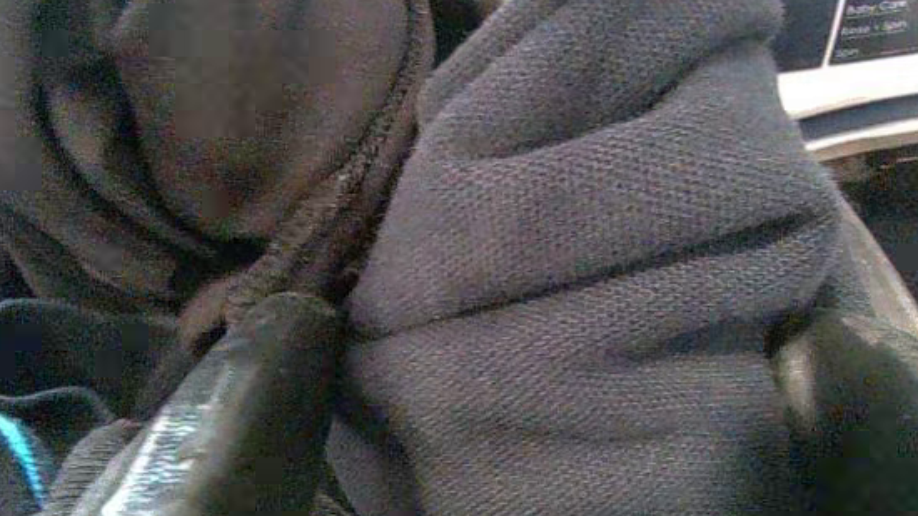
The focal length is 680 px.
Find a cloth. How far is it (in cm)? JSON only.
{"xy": [559, 438], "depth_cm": 8.4}
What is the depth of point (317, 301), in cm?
9.9
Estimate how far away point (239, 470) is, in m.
0.064
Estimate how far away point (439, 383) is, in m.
0.087
